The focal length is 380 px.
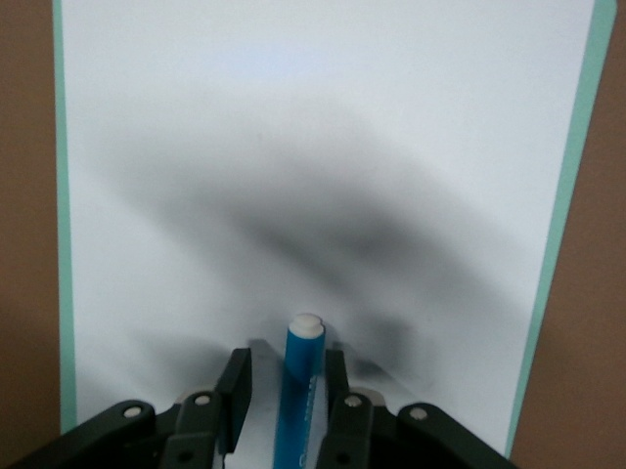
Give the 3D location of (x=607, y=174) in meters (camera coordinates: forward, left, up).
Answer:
(0.152, -0.119, 0.025)

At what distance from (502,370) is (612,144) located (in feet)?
0.344

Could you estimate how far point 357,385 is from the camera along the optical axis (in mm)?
174

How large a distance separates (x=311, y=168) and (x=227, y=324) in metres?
0.081

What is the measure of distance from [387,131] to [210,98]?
0.075 m

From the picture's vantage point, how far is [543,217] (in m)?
0.156

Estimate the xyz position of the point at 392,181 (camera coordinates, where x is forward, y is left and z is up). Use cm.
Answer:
(15.7, -3.2, 2.3)

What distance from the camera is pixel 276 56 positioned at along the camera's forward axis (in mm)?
152

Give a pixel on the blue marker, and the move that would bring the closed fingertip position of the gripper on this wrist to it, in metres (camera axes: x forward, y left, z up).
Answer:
[300,391], offset (-0.001, -0.005, -0.007)

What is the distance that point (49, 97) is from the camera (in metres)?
0.163

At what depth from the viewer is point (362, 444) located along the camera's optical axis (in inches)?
3.62

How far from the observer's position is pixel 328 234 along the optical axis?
16.3 centimetres

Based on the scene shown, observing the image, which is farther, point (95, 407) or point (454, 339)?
point (95, 407)

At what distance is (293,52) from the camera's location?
0.152 metres

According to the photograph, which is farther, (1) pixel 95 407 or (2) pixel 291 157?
(1) pixel 95 407

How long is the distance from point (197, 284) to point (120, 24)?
0.114 m

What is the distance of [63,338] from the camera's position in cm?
18.2
